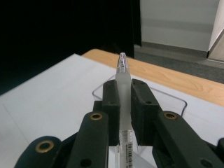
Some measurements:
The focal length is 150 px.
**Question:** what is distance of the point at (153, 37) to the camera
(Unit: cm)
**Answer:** 177.5cm

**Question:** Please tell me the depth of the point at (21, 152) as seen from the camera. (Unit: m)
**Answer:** 0.297m

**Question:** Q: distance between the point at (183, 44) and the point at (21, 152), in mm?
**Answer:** 1684mm

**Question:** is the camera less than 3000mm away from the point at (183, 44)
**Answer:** yes

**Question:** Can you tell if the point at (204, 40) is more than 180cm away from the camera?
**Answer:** no

